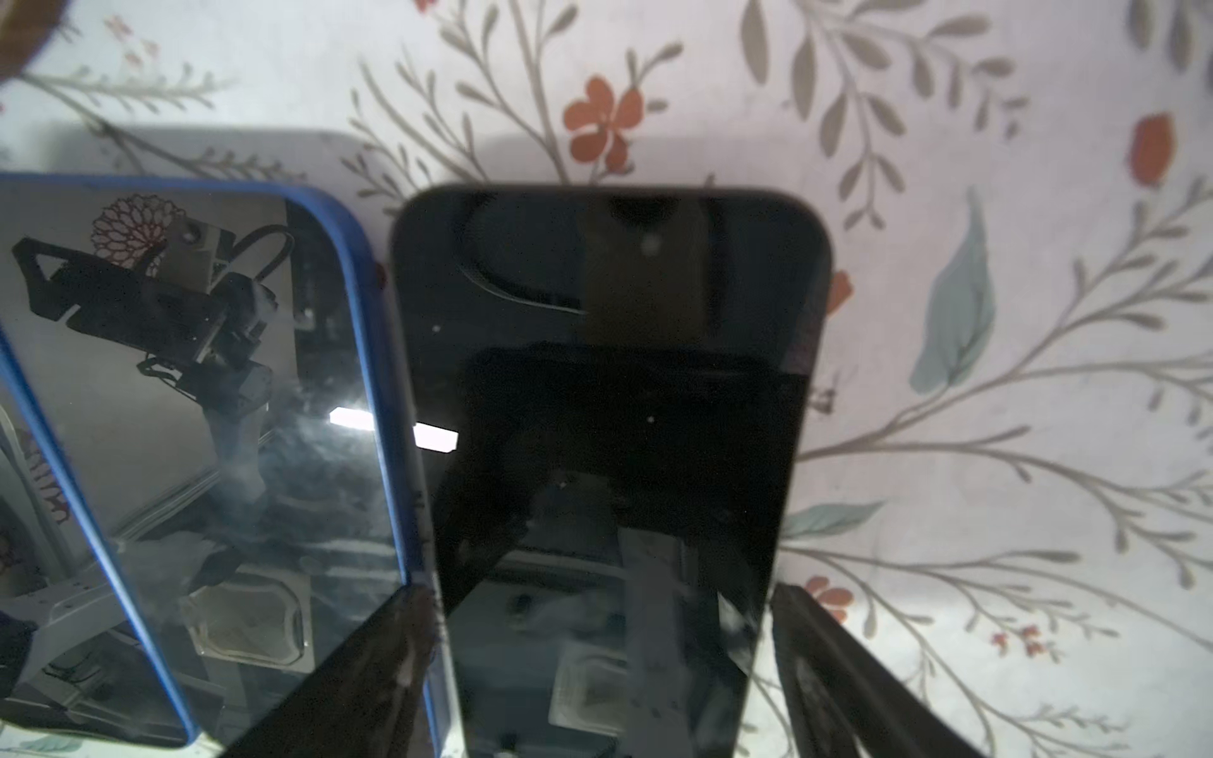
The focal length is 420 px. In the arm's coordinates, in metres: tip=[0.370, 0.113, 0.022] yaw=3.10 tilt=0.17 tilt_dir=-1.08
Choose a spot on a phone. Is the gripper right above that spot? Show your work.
Phone: pixel (613, 319)
Where the gripper would land: (597, 609)
Offset right in the picture ≈ 0.003 m
Offset up in the picture ≈ 0.062 m
Picture right, in the arm's axes = (cos(yaw), sin(yaw)) = (cos(3.10), sin(3.10)) = (-0.999, 0.042)
Picture up, in the arm's axes = (-sin(yaw), cos(yaw)) = (-0.042, -0.999)
Move = offset right × picture right + offset up × picture up = 0.003 × (-0.999, 0.042) + 0.062 × (-0.042, -0.999) = (-0.006, -0.062) m
New position = tip + move = (0.370, 0.113) + (-0.006, -0.062) = (0.364, 0.051) m
Distance to move = √((-0.006)² + (-0.062)²) = 0.062 m
Lined up (within 0.02 m)? 0.062 ≥ 0.02, so no
